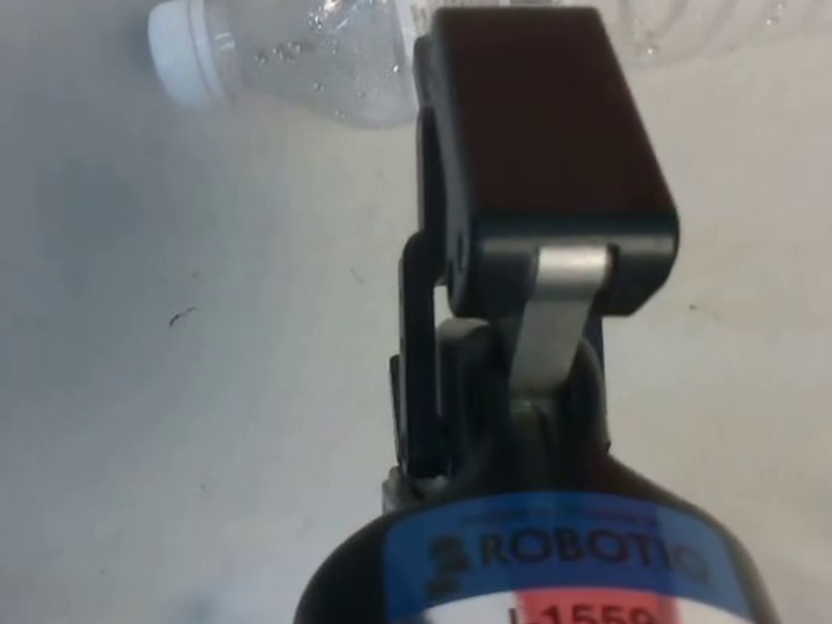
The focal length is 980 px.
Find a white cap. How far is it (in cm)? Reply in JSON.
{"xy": [179, 29], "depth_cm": 29.0}
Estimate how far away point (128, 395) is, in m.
0.46
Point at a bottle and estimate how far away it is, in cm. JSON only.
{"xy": [315, 29], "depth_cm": 27.5}
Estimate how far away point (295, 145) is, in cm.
36.6
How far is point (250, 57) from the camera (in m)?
0.29
